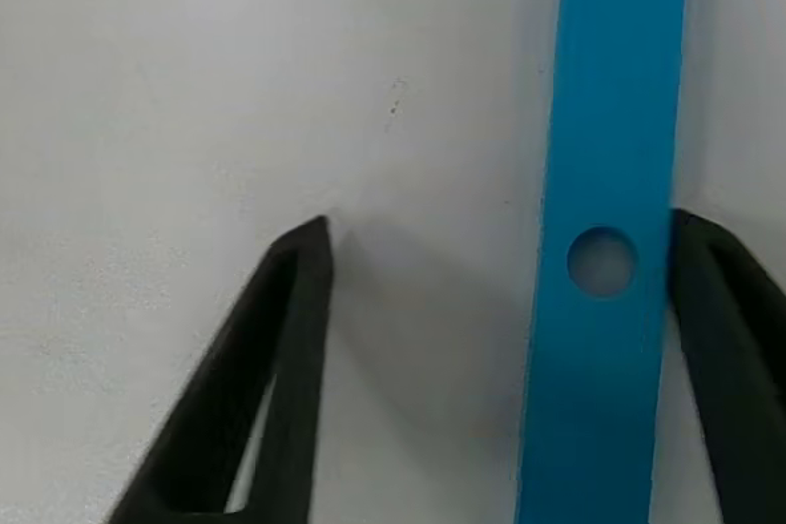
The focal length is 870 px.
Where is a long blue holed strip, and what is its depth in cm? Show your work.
Location: (593, 362)
Edges: (539, 268), (665, 278)
Span in pixels = √((665 - 539)² + (278 - 268)²) = 126 px
Physical span ≈ 1.8 cm
Distance = focal length × physical span / span in pixels = 870 × 1.8 / 126 = 12.4 cm
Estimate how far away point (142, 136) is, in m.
0.132
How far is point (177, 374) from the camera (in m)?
0.129
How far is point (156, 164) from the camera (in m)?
0.131
